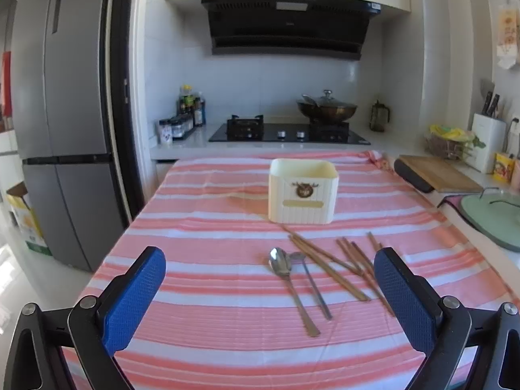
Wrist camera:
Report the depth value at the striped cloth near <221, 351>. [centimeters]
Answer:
27.9 cm
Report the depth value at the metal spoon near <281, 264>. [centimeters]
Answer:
44.9 cm
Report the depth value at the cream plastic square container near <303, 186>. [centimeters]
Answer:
55.4 cm
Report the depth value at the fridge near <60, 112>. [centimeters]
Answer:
84.8 cm
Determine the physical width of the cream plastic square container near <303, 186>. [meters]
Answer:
0.159 m
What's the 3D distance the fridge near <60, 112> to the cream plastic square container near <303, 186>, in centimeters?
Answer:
116.9 cm
